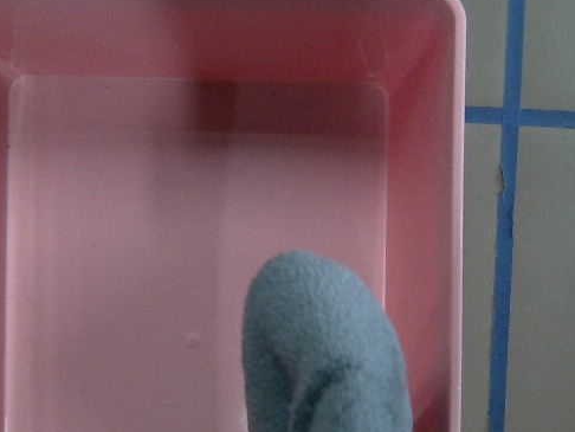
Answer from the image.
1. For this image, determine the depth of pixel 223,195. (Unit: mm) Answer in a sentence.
From the lens, pixel 223,195 is about 327 mm away.
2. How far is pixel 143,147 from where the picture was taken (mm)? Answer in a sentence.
The distance between the camera and pixel 143,147 comes out to 327 mm.
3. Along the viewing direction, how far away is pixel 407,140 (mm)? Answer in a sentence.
From the lens, pixel 407,140 is about 297 mm away.
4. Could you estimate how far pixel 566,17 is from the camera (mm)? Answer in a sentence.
Pixel 566,17 lies at roughly 341 mm from the camera.
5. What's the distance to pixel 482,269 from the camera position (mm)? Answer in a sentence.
The z-distance from the camera to pixel 482,269 is 333 mm.
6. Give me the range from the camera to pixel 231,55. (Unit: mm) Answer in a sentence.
The z-distance from the camera to pixel 231,55 is 298 mm.
